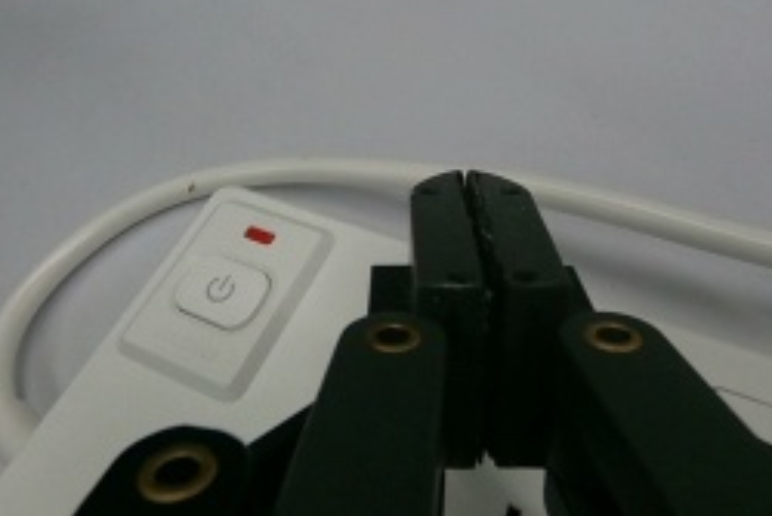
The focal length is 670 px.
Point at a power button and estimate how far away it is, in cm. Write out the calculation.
Location: (223, 285)
Opposite edges: (209, 319), (233, 262)
Size in pixels = sqrt((233 - 209)^2 + (319 - 262)^2) = 62 px
True size: about 1.2 cm
Depth = focal length * true size / size in pixels = 670 * 1.2 / 62 = 13.0 cm
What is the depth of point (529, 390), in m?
0.072
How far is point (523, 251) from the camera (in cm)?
7.7
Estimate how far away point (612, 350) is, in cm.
6.4
